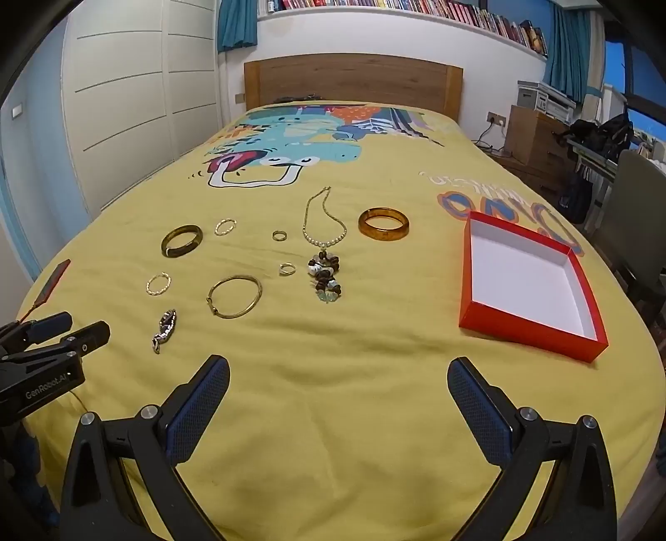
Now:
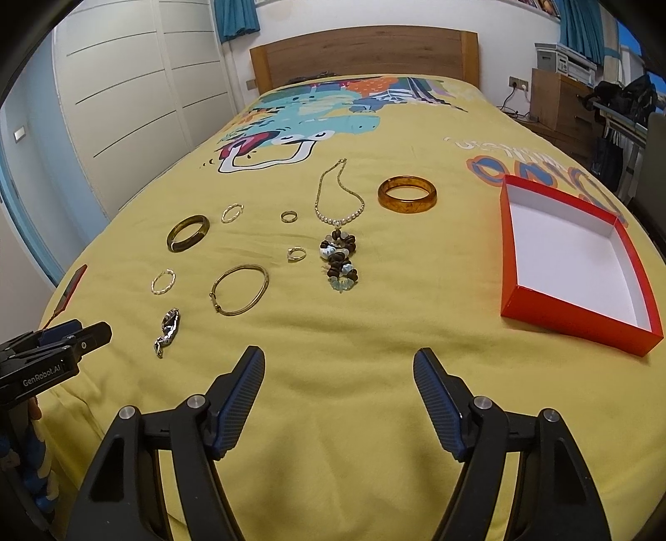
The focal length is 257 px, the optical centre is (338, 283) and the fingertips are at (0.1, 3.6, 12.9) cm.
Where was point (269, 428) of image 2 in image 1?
[269, 411]
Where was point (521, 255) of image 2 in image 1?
[477, 277]
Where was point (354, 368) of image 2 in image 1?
[340, 362]
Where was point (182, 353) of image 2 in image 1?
[180, 349]
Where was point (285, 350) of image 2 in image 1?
[279, 347]
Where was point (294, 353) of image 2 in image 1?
[288, 350]
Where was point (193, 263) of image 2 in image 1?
[188, 269]
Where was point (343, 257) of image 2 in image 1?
[328, 274]
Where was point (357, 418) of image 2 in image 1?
[345, 401]
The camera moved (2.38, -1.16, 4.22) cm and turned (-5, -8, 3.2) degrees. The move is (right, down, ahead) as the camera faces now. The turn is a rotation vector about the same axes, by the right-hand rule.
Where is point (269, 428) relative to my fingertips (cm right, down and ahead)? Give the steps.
In image 1: (269, 411)
Lens distortion: significant, but it mostly cancels in the depth
Corrected for the turn = (269, 411) rotated by (5, 8, -3.2) degrees = (314, 384)
Shift in x = 314 - 269 = 45 px
Pixels from centre = 314 - 338 = -24 px
Depth = (focal length * move right - pixels from centre * move ahead) / shift = (257 * 2.38 - (-24) * 4.22) / 45 = (611.66 - (-101.28)) / 45 = 712.94 / 45 = 15.8 cm
Right of the camera: about -4.9 cm
Down from the camera: about 10.3 cm
Offset = (right, down, depth) - fingertips = (-4.9, 10.3, 15.8) - (0.1, 3.6, 12.9) = (-5.0, 6.7, 2.9) cm
Would the fingertips close on that exact spot? no
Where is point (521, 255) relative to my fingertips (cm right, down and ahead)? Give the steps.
In image 1: (477, 277)
Lens distortion: too large to triangulate
Depth: about 22.2 cm
Right of the camera: about 19.4 cm
Down from the camera: about -3.0 cm
Offset = (right, down, depth) - fingertips = (19.4, -3.0, 22.2) - (0.1, 3.6, 12.9) = (19.3, -6.6, 9.3) cm
Would the fingertips close on that exact spot? no
